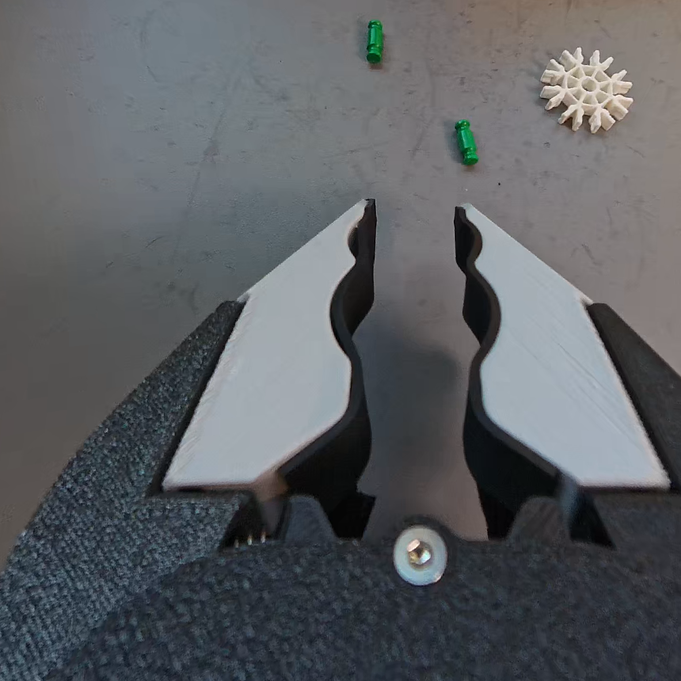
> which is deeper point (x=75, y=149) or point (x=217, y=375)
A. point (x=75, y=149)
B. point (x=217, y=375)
A
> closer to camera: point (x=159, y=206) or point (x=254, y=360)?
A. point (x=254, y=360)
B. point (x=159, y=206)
A
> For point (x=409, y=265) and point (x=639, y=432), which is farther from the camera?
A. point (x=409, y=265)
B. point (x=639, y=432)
A
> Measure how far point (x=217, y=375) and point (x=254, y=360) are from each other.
0.6 cm
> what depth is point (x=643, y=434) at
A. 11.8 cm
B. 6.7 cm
B
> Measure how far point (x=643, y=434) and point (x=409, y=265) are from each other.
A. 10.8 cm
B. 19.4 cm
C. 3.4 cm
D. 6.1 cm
A
